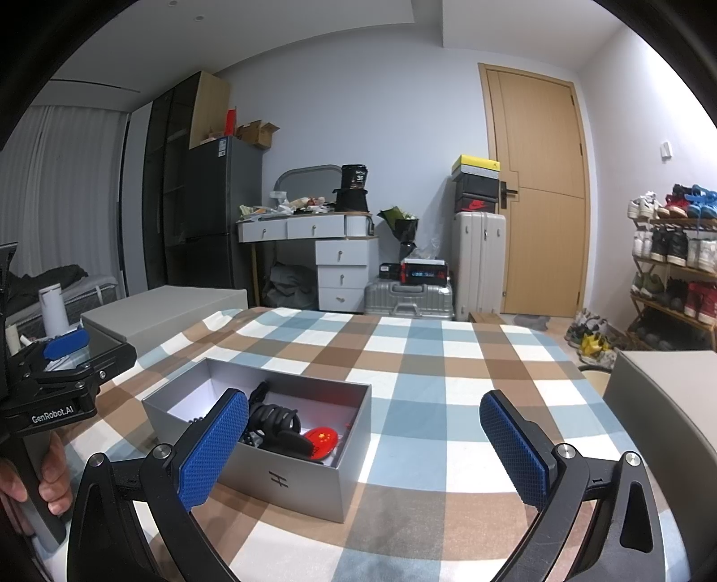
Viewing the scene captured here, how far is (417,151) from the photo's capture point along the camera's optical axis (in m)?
1.788

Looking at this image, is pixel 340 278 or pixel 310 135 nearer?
pixel 340 278

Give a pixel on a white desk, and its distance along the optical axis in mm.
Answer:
[332,242], 1657 mm

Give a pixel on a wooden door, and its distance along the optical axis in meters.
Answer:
(538, 188), 1.659 meters

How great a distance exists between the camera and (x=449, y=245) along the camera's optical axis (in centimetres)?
194.9

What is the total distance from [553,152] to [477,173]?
0.912 m

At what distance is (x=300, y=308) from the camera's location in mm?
1894

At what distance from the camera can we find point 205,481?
6.2 cm

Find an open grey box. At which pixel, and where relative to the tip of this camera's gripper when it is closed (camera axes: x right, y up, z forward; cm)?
[287, 479], offset (-5.0, -6.8, 1.4)

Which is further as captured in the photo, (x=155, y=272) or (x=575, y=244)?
(x=155, y=272)

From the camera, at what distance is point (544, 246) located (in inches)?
69.90

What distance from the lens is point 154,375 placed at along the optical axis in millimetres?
316

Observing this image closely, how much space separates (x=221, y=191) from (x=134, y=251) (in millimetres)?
1478

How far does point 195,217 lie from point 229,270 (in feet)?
1.865

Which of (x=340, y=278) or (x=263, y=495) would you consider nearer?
(x=263, y=495)

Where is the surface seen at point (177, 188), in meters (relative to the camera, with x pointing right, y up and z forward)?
(-1.617, 1.057, 1.791)

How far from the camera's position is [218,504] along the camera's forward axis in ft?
0.489

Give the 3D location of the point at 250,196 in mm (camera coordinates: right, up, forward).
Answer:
(-934, 923, 1952)

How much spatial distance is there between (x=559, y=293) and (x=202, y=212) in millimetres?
2891

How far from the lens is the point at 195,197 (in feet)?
5.732
